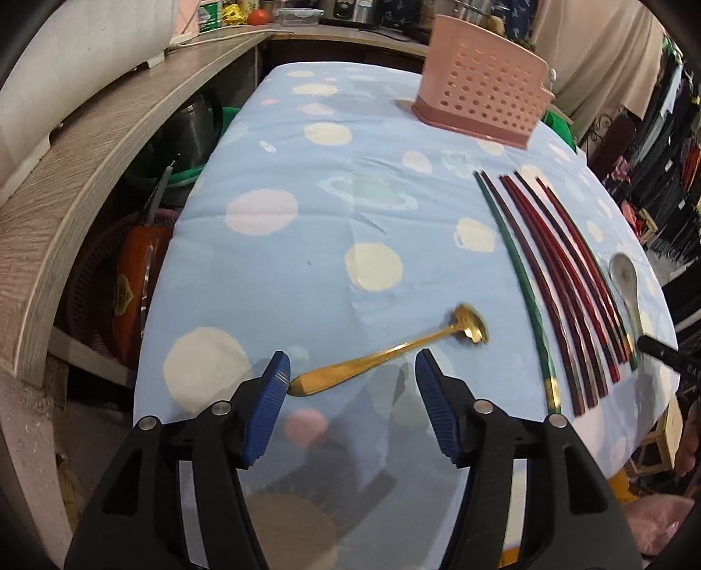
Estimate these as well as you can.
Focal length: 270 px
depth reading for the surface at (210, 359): 117 mm
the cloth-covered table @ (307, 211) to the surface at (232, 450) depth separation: 112 mm
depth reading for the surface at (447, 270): 165 mm
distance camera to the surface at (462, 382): 89 mm
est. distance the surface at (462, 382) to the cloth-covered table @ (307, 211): 138 mm
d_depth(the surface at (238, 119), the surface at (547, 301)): 71 mm
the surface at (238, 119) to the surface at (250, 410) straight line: 288 mm
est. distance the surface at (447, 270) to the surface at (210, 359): 147 mm
